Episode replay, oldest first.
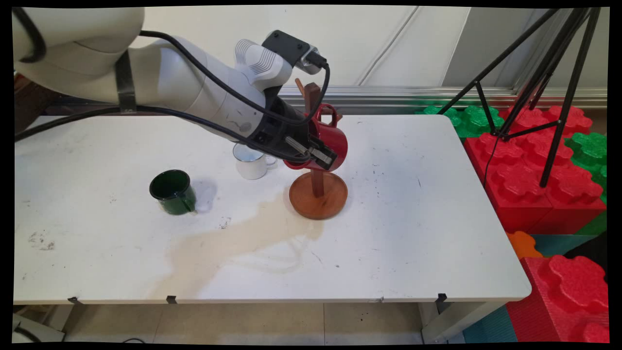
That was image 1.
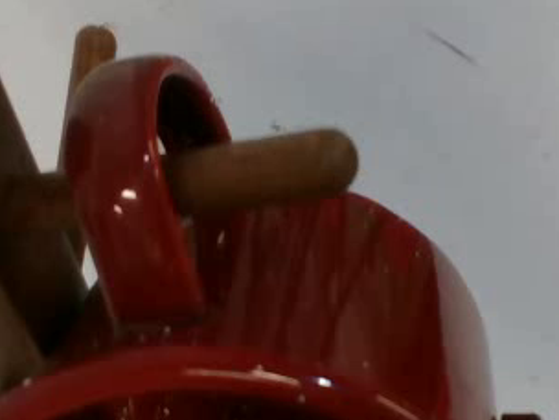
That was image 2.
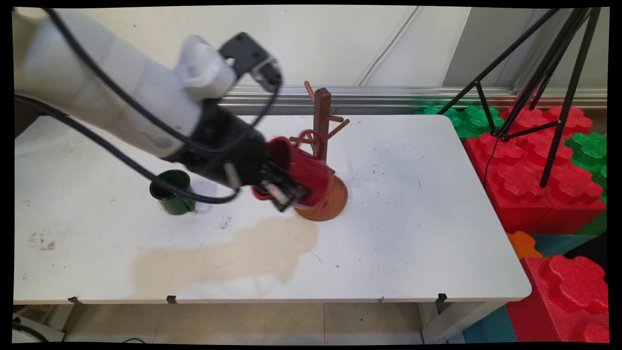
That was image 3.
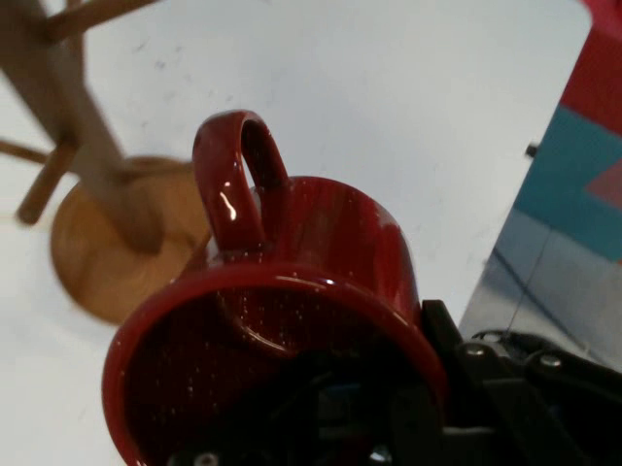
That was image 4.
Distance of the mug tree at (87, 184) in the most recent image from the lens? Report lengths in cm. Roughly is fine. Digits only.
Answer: 33
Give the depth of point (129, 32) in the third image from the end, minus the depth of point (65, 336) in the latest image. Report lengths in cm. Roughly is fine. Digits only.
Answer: 9
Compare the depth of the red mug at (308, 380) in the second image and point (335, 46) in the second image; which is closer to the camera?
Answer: red mug at (308, 380) in the second image
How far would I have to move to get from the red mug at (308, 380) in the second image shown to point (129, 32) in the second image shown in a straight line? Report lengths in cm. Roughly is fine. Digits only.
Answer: 44
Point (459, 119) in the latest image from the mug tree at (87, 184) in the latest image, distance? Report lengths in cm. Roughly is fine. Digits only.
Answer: 35
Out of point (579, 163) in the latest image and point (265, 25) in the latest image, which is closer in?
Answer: point (265, 25) in the latest image
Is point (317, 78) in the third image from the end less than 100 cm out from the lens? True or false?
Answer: true
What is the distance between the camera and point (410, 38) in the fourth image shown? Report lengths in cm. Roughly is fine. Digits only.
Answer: 57
